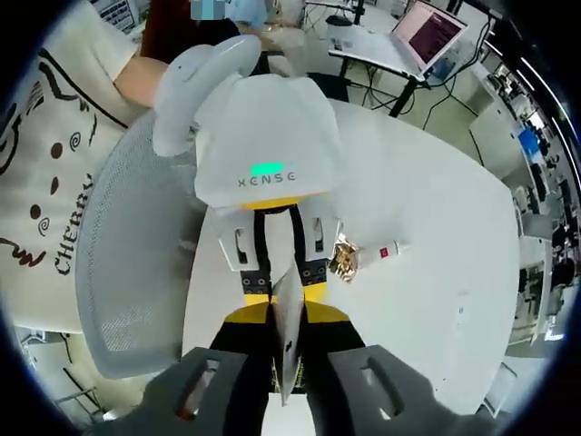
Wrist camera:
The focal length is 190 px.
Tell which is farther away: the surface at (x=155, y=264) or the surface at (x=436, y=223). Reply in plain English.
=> The surface at (x=436, y=223).
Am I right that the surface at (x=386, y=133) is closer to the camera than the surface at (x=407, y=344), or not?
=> No.
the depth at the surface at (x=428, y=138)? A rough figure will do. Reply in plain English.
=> 411 millimeters, roughly.
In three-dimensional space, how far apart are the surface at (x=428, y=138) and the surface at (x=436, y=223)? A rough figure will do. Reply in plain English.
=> approx 266 millimeters
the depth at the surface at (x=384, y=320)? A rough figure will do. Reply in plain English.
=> Looks like 276 millimeters.
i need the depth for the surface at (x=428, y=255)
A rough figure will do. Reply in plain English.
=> I'd say 313 millimeters.
